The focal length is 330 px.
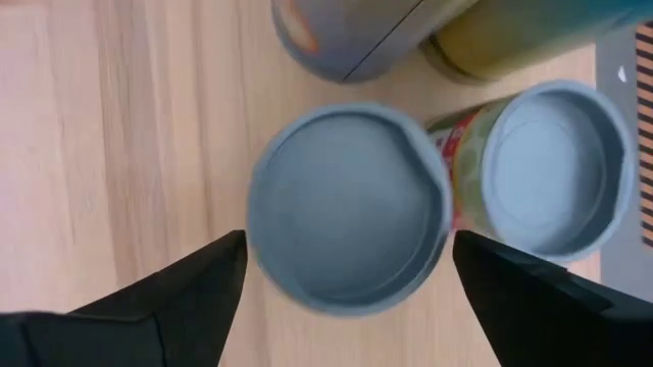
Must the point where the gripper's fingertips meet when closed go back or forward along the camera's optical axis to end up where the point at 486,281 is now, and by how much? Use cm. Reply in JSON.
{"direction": "back", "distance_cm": 2.0}

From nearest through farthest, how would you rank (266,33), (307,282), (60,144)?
(307,282) < (266,33) < (60,144)

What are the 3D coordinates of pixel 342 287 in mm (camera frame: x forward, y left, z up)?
(109, -6, -34)

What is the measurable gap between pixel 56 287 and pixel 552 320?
217mm

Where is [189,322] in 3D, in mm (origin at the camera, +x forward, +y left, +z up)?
(69, 28, -29)

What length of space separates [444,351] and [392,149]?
130 millimetres

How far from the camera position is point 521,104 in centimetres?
11.3

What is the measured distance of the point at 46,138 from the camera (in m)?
0.169

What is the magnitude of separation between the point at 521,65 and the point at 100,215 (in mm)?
216

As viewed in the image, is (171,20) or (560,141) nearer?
(560,141)

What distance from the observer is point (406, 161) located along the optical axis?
110 mm

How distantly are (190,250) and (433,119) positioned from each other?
0.151m

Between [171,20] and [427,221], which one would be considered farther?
[171,20]

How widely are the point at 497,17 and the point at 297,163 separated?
86 mm

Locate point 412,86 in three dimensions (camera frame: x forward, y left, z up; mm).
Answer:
(167, -45, 50)

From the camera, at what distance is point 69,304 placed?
6.86 inches

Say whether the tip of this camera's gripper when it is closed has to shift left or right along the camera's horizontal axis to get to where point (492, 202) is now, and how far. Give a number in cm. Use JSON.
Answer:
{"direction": "right", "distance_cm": 4.6}

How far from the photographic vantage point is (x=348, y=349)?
16.6cm

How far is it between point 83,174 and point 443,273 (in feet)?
0.653

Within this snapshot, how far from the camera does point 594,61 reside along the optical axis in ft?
0.627

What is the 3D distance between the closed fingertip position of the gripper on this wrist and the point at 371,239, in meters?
0.006

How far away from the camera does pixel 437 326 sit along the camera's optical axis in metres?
0.177

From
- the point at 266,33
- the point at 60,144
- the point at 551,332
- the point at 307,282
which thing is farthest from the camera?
the point at 60,144

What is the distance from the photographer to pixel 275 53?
152 millimetres

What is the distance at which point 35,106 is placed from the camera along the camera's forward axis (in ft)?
0.551

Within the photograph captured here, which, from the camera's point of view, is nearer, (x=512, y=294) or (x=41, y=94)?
(x=512, y=294)

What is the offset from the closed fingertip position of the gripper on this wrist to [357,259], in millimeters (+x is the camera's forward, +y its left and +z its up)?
(0, -1, -6)
